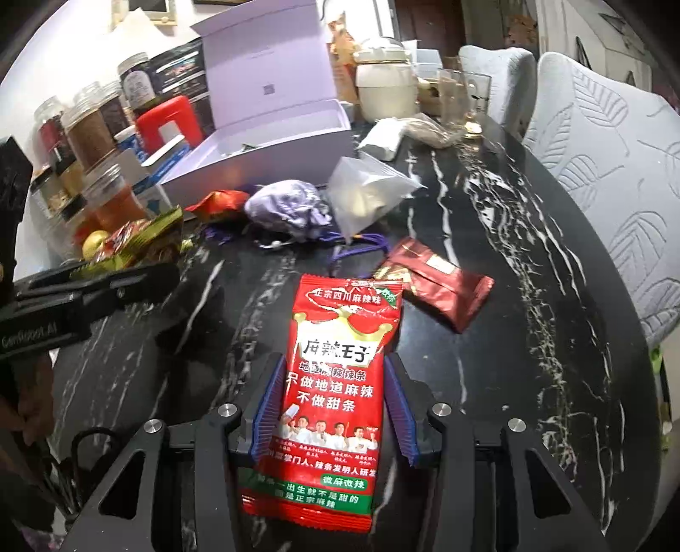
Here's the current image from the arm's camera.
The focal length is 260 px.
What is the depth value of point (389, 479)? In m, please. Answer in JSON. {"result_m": 0.094}
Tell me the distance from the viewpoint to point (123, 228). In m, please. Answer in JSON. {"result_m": 0.121}
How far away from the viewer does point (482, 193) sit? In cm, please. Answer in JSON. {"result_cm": 21.7}
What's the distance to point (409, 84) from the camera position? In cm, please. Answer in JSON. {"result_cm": 30.6}
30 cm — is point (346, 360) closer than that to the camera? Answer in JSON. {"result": true}
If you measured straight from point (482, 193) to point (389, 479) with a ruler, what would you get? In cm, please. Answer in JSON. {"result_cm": 25.1}
